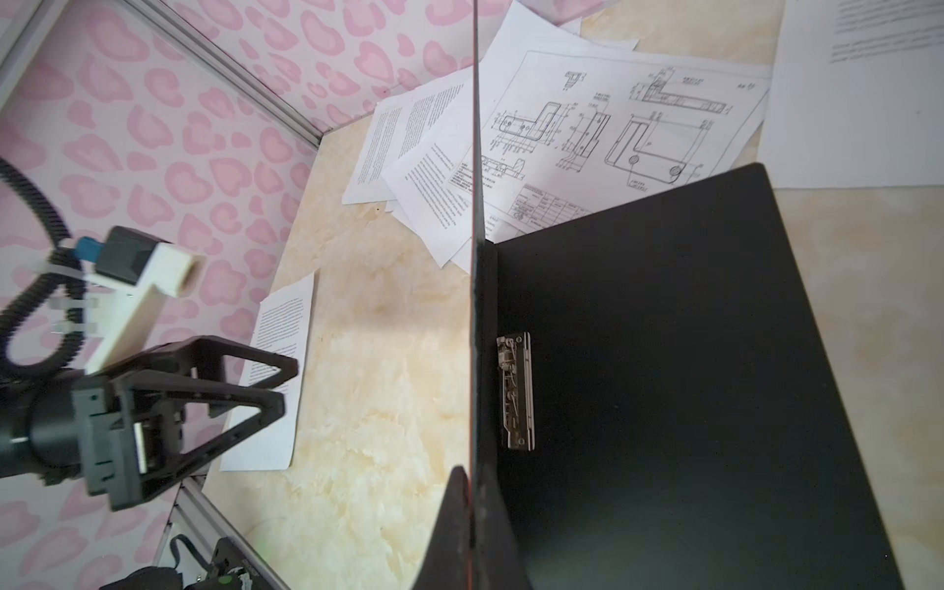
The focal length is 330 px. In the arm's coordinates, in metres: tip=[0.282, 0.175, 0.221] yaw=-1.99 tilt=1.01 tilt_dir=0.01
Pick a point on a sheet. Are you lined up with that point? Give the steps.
Sheet: pixel (853, 126)
Going straight down, the gripper lands at: (614, 461)
Error right in the image ≈ 0.195 m
Error up in the image ≈ 0.204 m
Image right, in the arm's axes = (cos(yaw), sin(yaw)) = (cos(-1.99), sin(-1.99)) = (-0.407, -0.913)
Image up, in the arm's axes = (-sin(yaw), cos(yaw)) = (0.913, -0.407)
Move = error right × image right + error up × image up = 0.195 × (-0.407, -0.913) + 0.204 × (0.913, -0.407) = (0.107, -0.261) m
New position = tip + move = (0.282, 0.175) + (0.107, -0.261) = (0.389, -0.086) m
Length of the move = √(0.107² + (-0.261)²) = 0.282 m
Lined up (within 0.02 m)? 0.282 ≥ 0.02, so no
